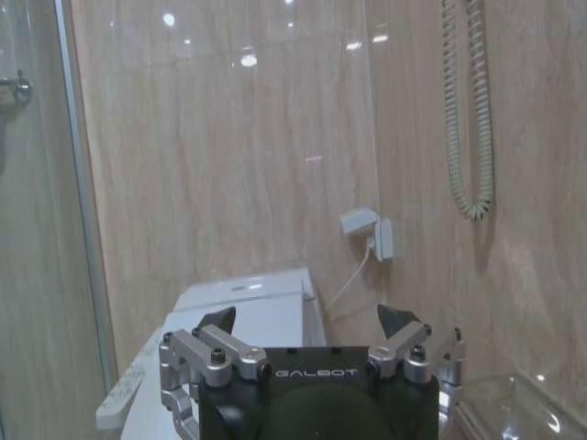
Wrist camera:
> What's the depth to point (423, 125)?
61.5cm
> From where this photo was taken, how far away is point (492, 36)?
36.6cm
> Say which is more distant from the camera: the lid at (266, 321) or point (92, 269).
Point (92, 269)
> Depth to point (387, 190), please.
95.6cm
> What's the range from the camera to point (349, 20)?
104.6cm
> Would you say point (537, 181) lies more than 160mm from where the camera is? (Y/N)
Y
